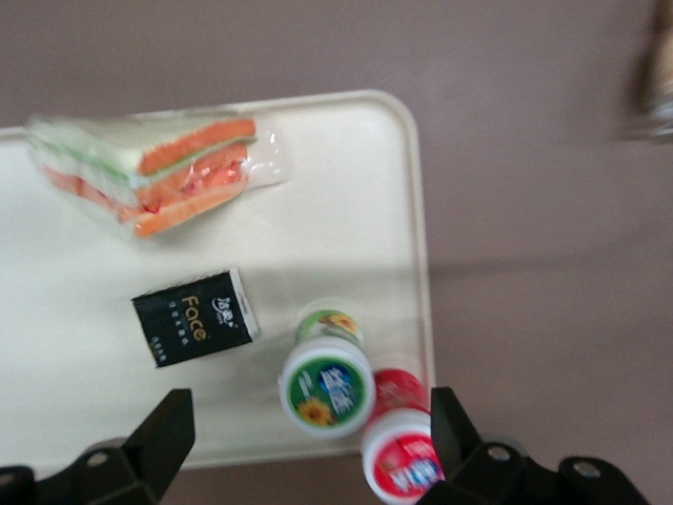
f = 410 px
1. State whether the small dark box at [196, 316] appears left or right of the gripper.
Left!
2. How far past the fingertips, in the pointing direction, is the green gum at [327, 385]?
Roughly 7.3cm ahead of the tips.
3. What two moves in the plane perpendicular to the gripper's axis would put the TCP in line with the tray at [347, 188]?
I'd say 1.4cm right and 8.1cm up.
4. The wrapped sandwich at [148, 170], relative to the gripper: left side or right side?
Left for the wrapped sandwich at [148, 170].
5. How far off are the gripper fingertips from the red gum bottle at [401, 452]?
About 11.4cm.
